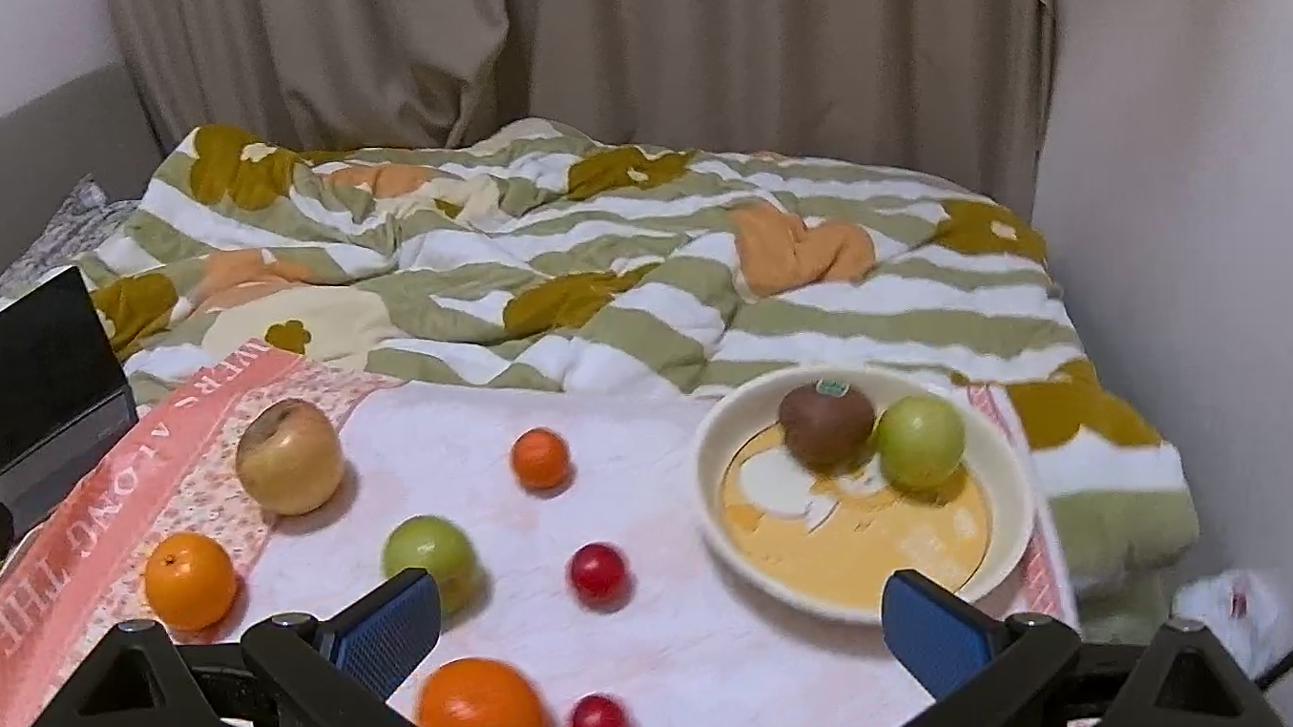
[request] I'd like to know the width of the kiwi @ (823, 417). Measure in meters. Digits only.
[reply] 0.058
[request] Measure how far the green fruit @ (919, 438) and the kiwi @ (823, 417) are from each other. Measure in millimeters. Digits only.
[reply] 58
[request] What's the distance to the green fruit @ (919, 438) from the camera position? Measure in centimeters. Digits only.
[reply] 39.0
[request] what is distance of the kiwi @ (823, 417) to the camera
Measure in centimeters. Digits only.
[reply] 41.3
